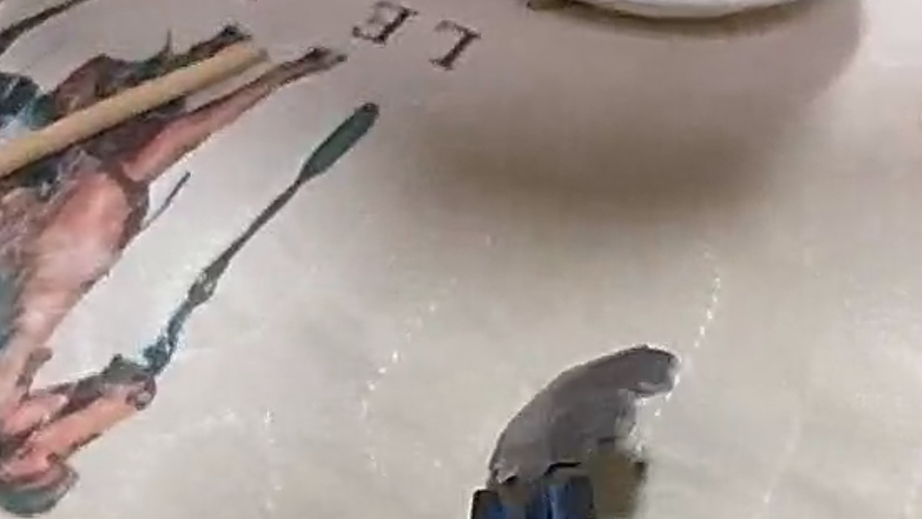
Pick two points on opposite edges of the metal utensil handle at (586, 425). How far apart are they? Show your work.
True span ≈ 1.7 cm
Edge pixels: (525, 405), (641, 443)
Span in pixels = sqrt((641 - 525)^2 + (443 - 405)^2) = 122 px
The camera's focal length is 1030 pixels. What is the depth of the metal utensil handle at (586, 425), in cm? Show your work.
Distance = focal length * true span / span in pixels = 1030 * 1.7 / 122 = 14.4 cm
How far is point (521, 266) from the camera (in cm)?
16.3
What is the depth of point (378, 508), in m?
0.134
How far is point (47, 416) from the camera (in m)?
0.139
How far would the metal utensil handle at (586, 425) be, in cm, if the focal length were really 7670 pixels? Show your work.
Distance = focal length * true span / span in pixels = 7670 * 1.7 / 122 = 106.9 cm
